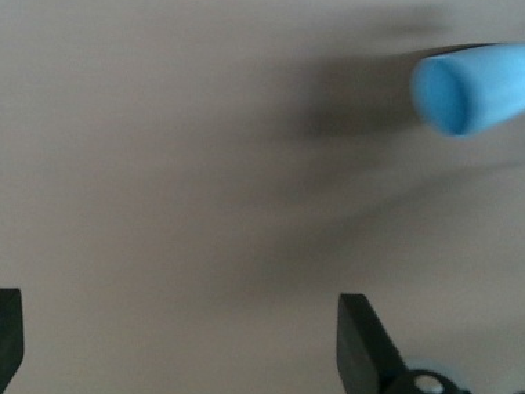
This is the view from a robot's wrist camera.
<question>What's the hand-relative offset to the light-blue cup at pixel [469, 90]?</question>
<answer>Right: 21.1 centimetres, up: 6.3 centimetres, forward: 26.4 centimetres.</answer>
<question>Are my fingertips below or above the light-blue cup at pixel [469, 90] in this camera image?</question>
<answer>Below.</answer>
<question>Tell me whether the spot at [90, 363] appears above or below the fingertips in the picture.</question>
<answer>Below.</answer>
